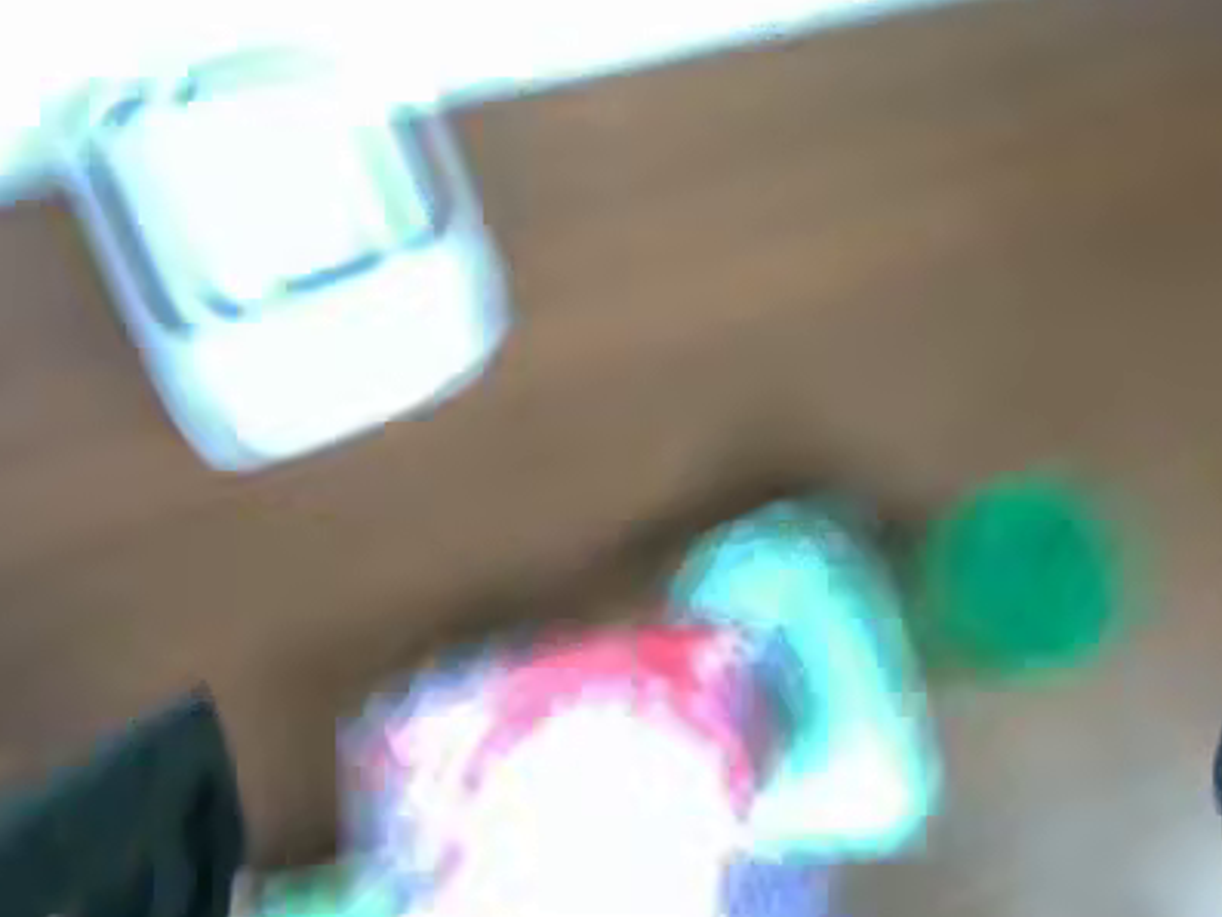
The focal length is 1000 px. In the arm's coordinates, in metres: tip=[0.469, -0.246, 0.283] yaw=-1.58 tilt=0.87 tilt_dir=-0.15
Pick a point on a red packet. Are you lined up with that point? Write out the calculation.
Red packet: pixel (577, 752)
Where the gripper would land if lowered straight down: (603, 786)
Gap right in the image ≈ -0.008 m
Gap up in the image ≈ 0.009 m
Image right, in the arm's axes = (cos(yaw), sin(yaw)) = (cos(-1.58), sin(-1.58)) = (-0.009, -1.000)
Image up, in the arm's axes = (-sin(yaw), cos(yaw)) = (1.000, -0.009)
Move = gap right × image right + gap up × image up = -0.008 × (-0.009, -1.000) + 0.009 × (1.000, -0.009) = (0.009, 0.008) m
Goal = tip + move = (0.469, -0.246) + (0.009, 0.008) = (0.478, -0.238) m
Distance to move = √(0.009² + 0.008²) = 0.012 m
Lined up (within 0.02 m)? 0.012 < 0.02, so yes
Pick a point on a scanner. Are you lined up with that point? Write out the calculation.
Scanner: pixel (300, 278)
Where the gripper would land if lowered straight down: (603, 786)
Gap right in the image ≈ -0.113 m
Gap up in the image ≈ 0.161 m
Image right, in the arm's axes = (cos(yaw), sin(yaw)) = (cos(-1.58), sin(-1.58)) = (-0.009, -1.000)
Image up, in the arm's axes = (-sin(yaw), cos(yaw)) = (1.000, -0.009)
Move = gap right × image right + gap up × image up = -0.113 × (-0.009, -1.000) + 0.161 × (1.000, -0.009) = (0.162, 0.112) m
Goal = tip + move = (0.469, -0.246) + (0.162, 0.112) = (0.631, -0.134) m
Distance to move = √(0.162² + 0.112²) = 0.197 m
Lined up (within 0.02 m)? 0.197 ≥ 0.02, so no
